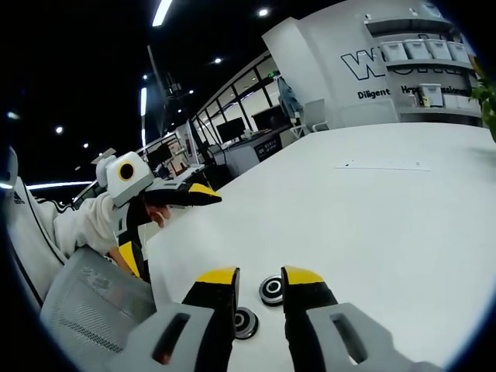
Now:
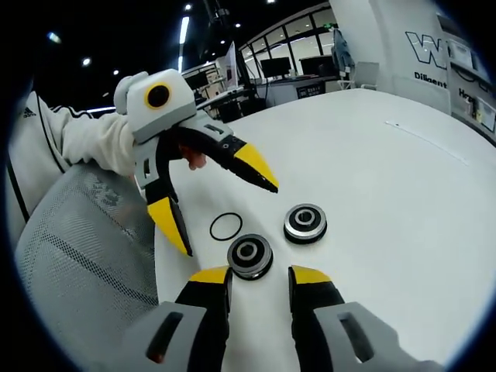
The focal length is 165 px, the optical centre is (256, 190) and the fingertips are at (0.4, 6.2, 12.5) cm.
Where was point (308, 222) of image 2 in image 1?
[277, 290]
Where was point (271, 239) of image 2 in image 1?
[253, 307]
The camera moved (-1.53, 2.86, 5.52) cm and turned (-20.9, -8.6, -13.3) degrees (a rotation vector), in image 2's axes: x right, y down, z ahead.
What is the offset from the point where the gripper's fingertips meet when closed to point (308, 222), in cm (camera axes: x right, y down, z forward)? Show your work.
Match in image 1: (277, 290)
Lens distortion: too large to triangulate
Estimated depth ≈ 14.3 cm
Right of the camera ≈ 4.8 cm
Down from the camera ≈ 2.9 cm
From the fingertips = (right, down, depth) − fingertips = (4.8, 2.9, 14.3) − (0.4, 6.2, 12.5) = (4.4, -3.3, 1.8) cm
Would the fingertips close on that exact spot? no
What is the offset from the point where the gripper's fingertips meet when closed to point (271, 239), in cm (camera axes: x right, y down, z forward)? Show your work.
Match in image 1: (253, 307)
Lens distortion: too large to triangulate
Estimated depth ≈ 16.4 cm
Right of the camera ≈ 1.6 cm
Down from the camera ≈ 5.0 cm
From the fingertips = (right, down, depth) − fingertips = (1.6, 5.0, 16.4) − (0.4, 6.2, 12.5) = (1.2, -1.2, 3.9) cm
Would the fingertips close on that exact spot? no
